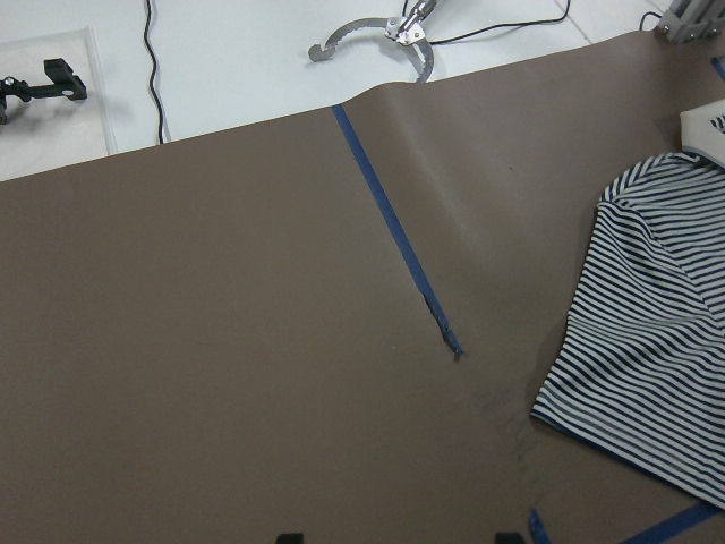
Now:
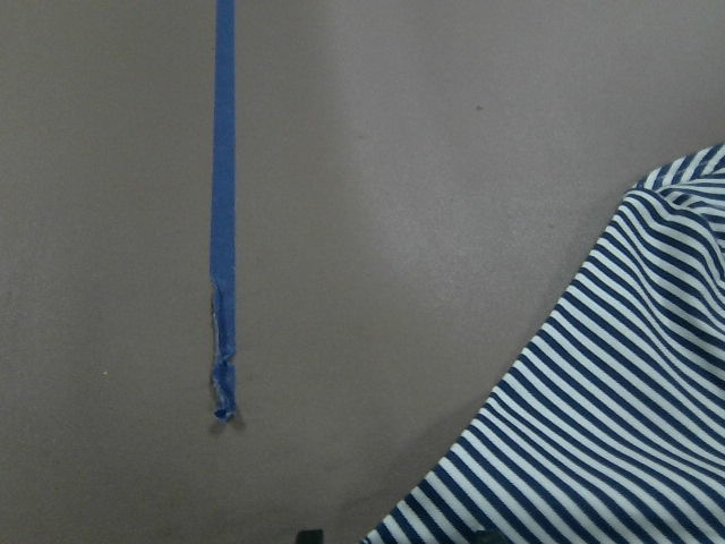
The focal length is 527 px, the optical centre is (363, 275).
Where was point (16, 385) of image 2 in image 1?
[214, 414]
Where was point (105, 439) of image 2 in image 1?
[282, 443]
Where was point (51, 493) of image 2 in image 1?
[257, 479]
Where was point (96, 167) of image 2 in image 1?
[226, 256]
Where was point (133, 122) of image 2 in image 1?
[243, 221]
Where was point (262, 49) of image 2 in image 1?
[322, 157]
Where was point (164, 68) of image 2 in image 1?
[255, 176]
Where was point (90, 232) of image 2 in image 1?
[235, 306]
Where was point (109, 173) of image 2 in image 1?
[236, 261]
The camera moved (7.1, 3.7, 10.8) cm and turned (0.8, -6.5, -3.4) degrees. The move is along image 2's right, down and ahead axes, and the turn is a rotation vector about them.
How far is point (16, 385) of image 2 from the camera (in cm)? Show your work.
In image 1: (214, 414)
Lens distortion: small
Corrected for the turn = (214, 414) rotated by (-0.8, 6.5, 3.4) degrees = (268, 411)
Parallax in x = 268 - 16 = 252 px
Pixels from centre = 268 - 363 = -95 px
Depth = (focal length * move right - pixels from centre * move ahead) / parallax = (527 * 7.1 - (-95) * 10.8) / 252 = (3741.7 - (-1026)) / 252 = 4767.7 / 252 = 18.9 cm
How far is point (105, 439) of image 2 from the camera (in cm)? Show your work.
In image 1: (282, 443)
Lens distortion: small
Corrected for the turn = (282, 443) rotated by (-0.8, 6.5, 3.4) degrees = (332, 446)
Parallax in x = 332 - 105 = 227 px
Pixels from centre = 332 - 363 = -31 px
Depth = (focal length * move right - pixels from centre * move ahead) / parallax = (527 * 7.1 - (-31) * 10.8) / 227 = (3741.7 - (-334.8)) / 227 = 4076.5 / 227 = 18.0 cm
